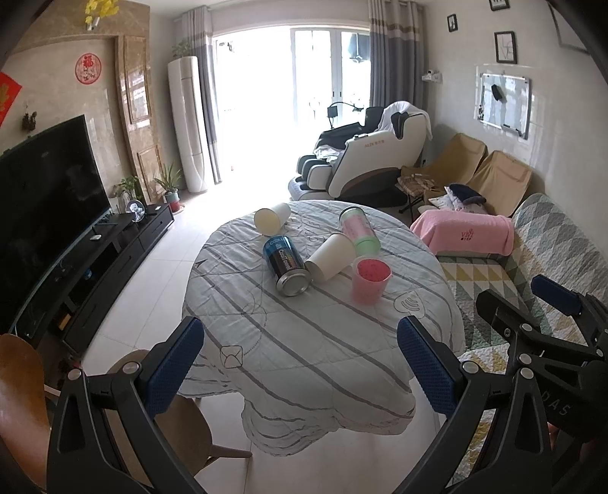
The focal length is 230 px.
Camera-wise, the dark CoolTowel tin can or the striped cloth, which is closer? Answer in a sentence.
The striped cloth is nearer the lens.

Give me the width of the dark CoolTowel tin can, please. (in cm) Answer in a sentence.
My estimate is 5.6 cm.

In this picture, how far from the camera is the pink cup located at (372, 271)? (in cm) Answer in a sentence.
The pink cup located at (372, 271) sits about 40.1 cm away.

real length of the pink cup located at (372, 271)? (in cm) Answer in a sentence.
I'd say 8.1 cm.

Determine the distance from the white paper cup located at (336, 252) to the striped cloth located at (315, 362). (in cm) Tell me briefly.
Roughly 20.2 cm in a straight line.

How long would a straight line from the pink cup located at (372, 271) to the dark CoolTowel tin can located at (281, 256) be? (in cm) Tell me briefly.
roughly 16.4 cm

